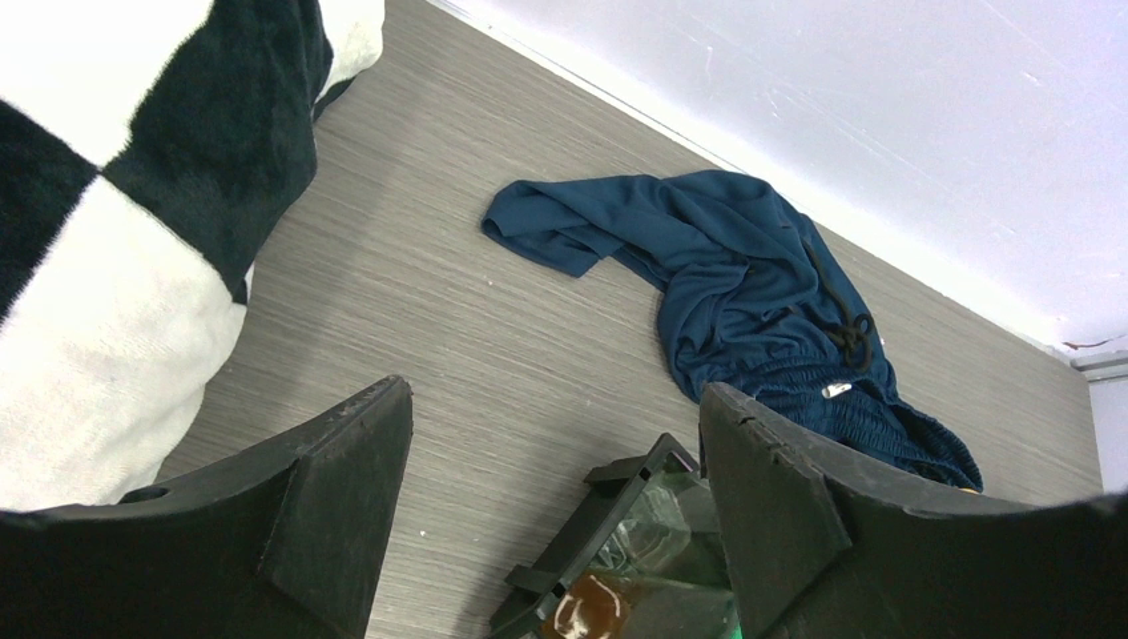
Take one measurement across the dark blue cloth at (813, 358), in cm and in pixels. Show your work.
Actual size ≈ 43.9 cm
Edge pixels: (590, 180), (977, 489)
Size in the image = √((977 - 590)² + (489 - 180)²) = 495 px
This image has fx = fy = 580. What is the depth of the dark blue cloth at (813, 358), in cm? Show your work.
Depth = focal length · actual size / size in the image = 580 · 43.9 / 495 = 51.4 cm
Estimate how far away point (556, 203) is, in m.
0.472
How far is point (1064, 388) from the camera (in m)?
0.750
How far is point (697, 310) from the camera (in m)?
0.485
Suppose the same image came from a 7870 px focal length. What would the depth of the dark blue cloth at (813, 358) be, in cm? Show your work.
Depth = focal length · actual size / size in the image = 7870 · 43.9 / 495 = 698.0 cm
